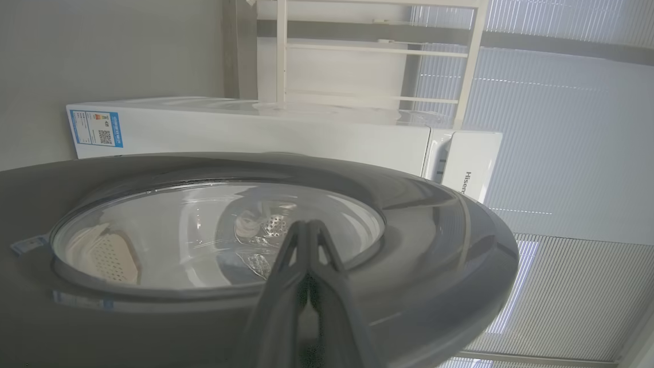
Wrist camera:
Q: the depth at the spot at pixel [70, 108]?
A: Estimated at 483 mm.
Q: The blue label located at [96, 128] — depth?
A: That's 512 mm.
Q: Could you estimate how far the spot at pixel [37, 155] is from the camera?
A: Its depth is about 438 mm.
